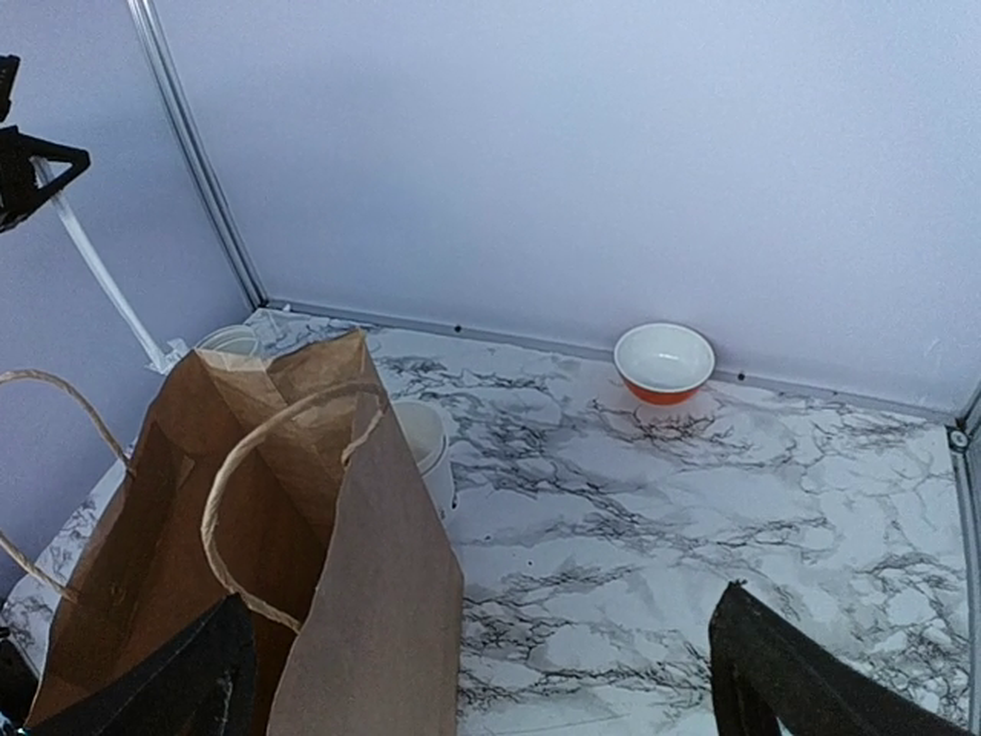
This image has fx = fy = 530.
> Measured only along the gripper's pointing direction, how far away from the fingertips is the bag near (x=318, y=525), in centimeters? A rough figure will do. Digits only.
25
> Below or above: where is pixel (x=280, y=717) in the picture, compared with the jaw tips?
below
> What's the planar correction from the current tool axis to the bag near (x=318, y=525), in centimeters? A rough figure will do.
13 left, then 21 down
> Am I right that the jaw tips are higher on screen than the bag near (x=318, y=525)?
no
